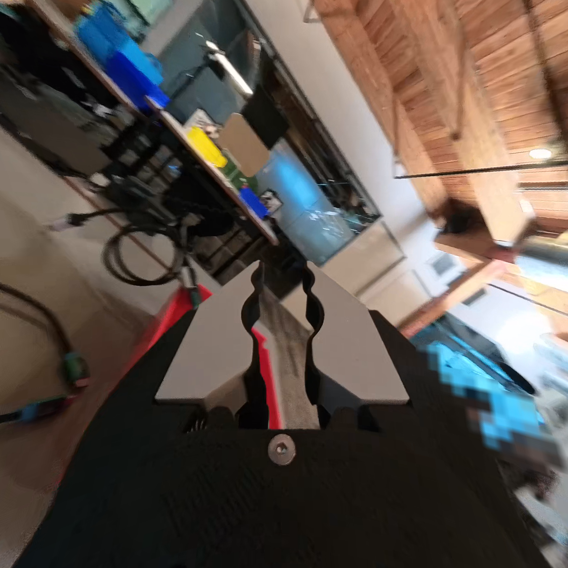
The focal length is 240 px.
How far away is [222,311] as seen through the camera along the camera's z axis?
0.094 m

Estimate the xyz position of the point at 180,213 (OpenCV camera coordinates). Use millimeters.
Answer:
(-939, -640, 2152)

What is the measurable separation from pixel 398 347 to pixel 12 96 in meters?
0.886

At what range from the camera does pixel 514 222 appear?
3.005m

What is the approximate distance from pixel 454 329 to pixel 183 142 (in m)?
5.601

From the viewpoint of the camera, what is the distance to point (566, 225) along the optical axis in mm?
2698

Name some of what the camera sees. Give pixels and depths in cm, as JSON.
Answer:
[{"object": "taped plugs", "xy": [75, 369], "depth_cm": 27.3}]

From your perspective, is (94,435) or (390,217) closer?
(94,435)

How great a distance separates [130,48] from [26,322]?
7.319ft

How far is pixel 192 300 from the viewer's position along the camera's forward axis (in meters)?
0.356

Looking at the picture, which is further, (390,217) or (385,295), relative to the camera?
(385,295)

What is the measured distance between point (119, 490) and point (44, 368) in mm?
310

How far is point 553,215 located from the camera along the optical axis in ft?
9.000

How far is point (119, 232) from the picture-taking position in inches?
15.84

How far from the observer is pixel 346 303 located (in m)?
0.098

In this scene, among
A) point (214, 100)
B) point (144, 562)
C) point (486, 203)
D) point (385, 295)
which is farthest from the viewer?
point (385, 295)

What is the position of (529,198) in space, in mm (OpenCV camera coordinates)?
(2934, -1018, 2852)

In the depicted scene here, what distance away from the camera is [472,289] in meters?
3.296
